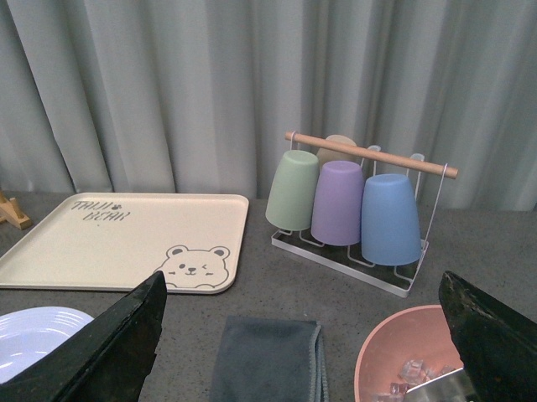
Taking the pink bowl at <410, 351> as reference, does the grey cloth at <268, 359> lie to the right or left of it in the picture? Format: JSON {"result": "left"}
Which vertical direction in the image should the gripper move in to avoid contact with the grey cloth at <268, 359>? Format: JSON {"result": "up"}
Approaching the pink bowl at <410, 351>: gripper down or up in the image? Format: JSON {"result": "down"}
